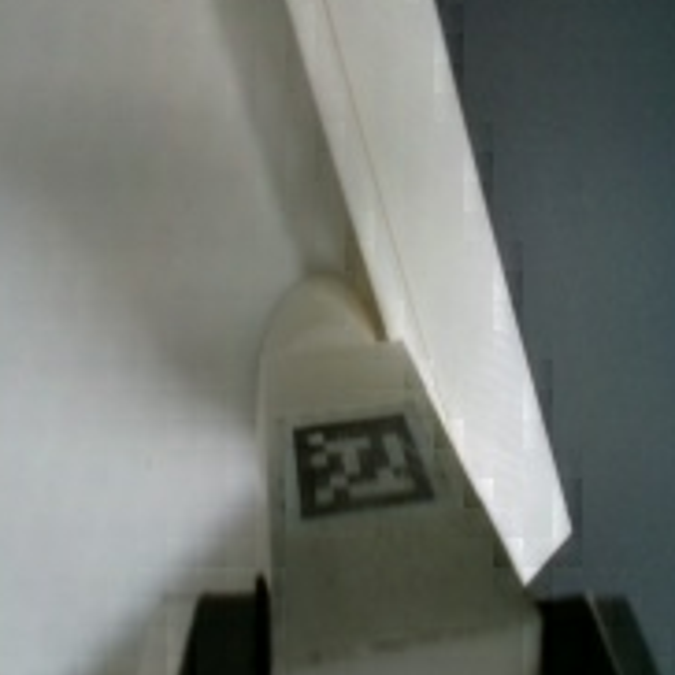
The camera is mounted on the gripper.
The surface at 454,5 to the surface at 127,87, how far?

The Euclidean distance from the surface at 454,5 to the surface at 127,87 measures 0.082 m.

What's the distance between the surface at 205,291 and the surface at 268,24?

Taking depth into account, the surface at 205,291 and the surface at 268,24 are 0.041 m apart.

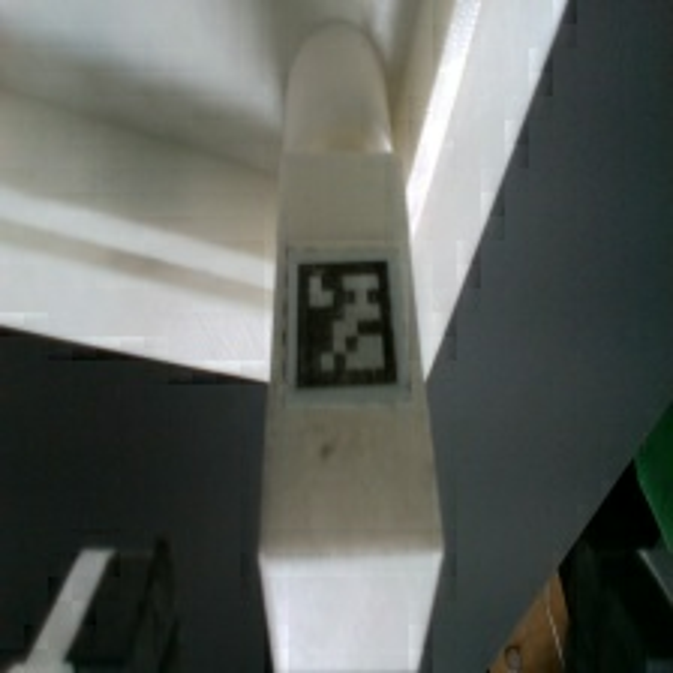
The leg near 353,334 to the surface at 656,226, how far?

The Euclidean distance from the leg near 353,334 to the surface at 656,226 measures 0.155 m.

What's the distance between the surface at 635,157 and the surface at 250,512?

Taking depth into account, the surface at 635,157 and the surface at 250,512 are 0.198 m apart.

